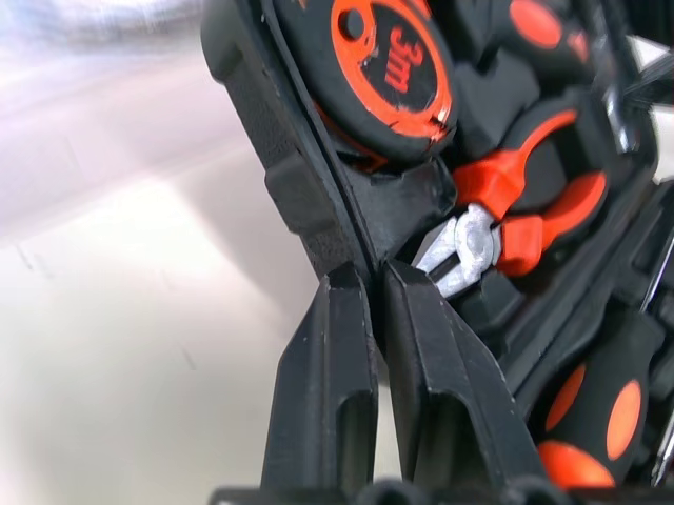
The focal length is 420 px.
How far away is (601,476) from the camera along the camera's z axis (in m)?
0.108

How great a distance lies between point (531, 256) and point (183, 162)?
164 millimetres

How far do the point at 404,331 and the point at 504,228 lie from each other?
0.064 metres

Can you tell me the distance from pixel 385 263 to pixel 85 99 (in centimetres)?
22.7

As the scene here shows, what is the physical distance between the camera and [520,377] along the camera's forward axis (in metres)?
0.101

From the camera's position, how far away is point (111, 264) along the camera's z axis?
15.6 centimetres

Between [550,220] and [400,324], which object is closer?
[400,324]

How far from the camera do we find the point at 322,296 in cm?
7.3

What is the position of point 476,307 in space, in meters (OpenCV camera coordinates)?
(0.035, 0.013, 0.105)

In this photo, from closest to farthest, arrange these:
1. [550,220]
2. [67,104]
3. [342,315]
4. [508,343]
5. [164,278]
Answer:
[342,315] → [508,343] → [550,220] → [164,278] → [67,104]

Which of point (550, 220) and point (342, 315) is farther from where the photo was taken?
point (550, 220)

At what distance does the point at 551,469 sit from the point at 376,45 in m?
0.116

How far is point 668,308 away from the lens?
134 mm

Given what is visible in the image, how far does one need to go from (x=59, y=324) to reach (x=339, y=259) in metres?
0.107

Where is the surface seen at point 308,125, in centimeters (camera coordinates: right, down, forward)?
(-0.6, -2.5, 8.1)

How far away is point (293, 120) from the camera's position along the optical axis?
3.10 inches

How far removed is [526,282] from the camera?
118 millimetres

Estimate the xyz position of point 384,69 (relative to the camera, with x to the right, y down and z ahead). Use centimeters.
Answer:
(1.1, -4.2, 9.3)

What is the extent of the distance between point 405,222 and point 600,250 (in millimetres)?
68

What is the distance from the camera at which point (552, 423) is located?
117 mm

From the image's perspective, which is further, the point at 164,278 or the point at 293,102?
the point at 164,278

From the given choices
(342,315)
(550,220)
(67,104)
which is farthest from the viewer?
(67,104)

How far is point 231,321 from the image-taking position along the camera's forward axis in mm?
151
